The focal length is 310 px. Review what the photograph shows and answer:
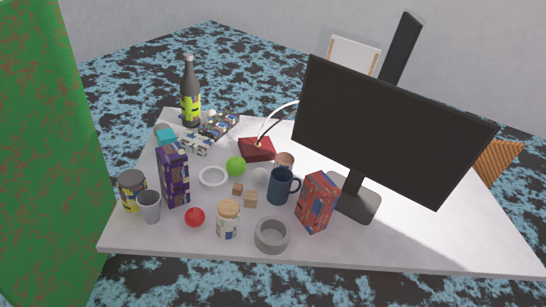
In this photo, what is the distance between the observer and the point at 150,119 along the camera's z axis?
2723 millimetres

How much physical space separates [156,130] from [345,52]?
192.6cm

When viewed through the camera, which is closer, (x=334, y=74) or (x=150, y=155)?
(x=334, y=74)

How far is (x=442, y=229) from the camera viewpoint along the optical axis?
103.7 cm

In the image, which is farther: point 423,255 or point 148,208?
point 423,255

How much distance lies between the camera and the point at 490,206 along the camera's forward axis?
1.16 meters

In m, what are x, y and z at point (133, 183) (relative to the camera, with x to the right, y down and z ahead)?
(-0.386, 0.082, 0.852)

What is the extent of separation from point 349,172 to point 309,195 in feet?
0.72

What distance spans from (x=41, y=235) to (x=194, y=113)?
0.71m

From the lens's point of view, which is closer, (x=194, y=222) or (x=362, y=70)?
(x=194, y=222)

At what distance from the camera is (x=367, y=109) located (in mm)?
880

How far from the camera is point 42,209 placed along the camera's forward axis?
1.11 m

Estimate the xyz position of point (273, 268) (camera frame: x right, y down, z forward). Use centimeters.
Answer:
(0.5, 67.9, 181.7)

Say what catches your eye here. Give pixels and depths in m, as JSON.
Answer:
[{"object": "block", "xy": [237, 189], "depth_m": 1.008}, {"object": "box", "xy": [173, 174], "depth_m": 0.864}]

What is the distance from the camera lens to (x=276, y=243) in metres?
0.85

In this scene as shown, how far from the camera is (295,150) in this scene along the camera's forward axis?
4.095 ft

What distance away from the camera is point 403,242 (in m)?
0.97

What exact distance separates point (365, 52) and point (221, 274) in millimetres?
1963
